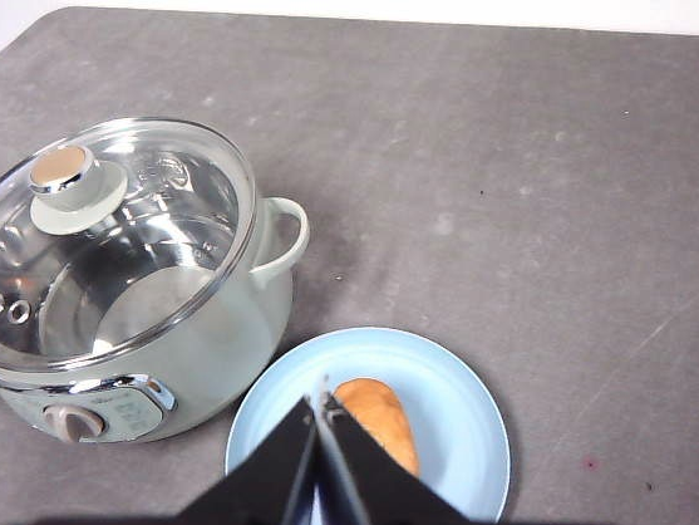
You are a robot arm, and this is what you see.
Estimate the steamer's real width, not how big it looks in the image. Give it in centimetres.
Close to 23.5 centimeters.
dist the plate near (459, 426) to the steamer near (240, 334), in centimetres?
Best guess: 17.7 centimeters.
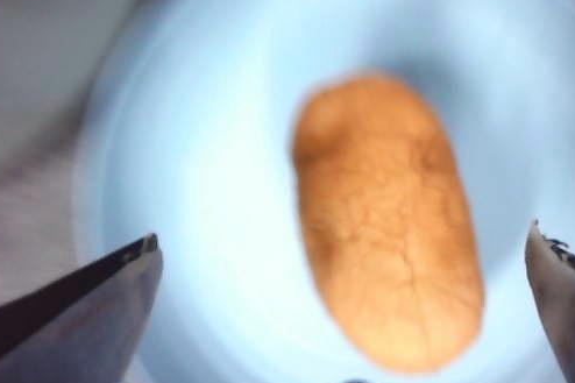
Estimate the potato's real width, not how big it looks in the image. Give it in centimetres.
Close to 5.1 centimeters.
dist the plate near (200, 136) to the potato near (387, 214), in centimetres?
Best guess: 9.5 centimeters.
